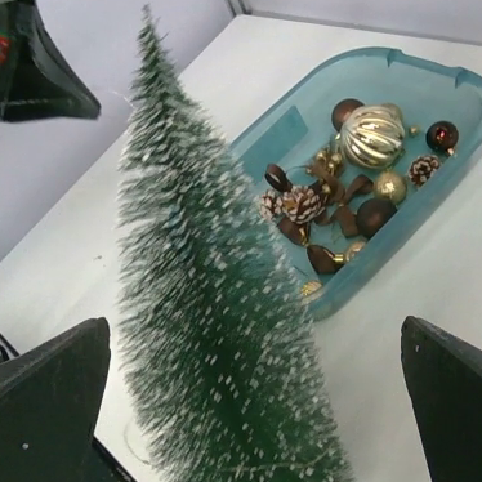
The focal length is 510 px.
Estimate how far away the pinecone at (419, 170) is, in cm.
58.7
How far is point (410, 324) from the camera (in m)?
0.143
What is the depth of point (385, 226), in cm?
48.1
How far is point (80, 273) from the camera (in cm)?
72.7
